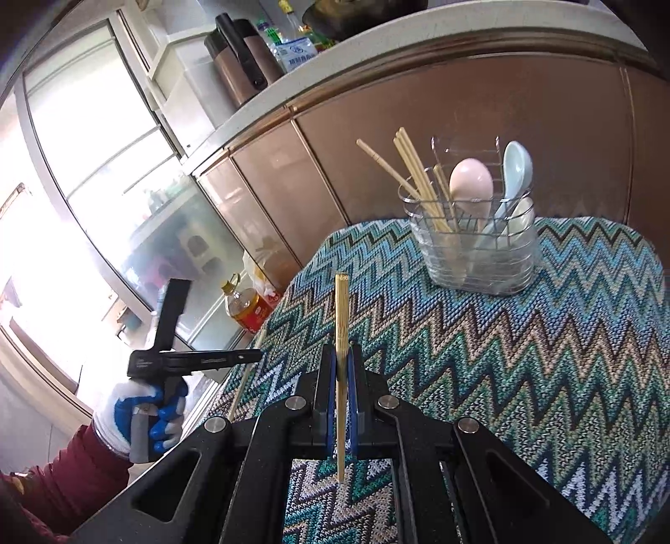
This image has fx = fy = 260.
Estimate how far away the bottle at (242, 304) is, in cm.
106.2
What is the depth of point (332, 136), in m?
0.416
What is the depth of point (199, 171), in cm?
70.1
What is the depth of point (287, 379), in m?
0.325
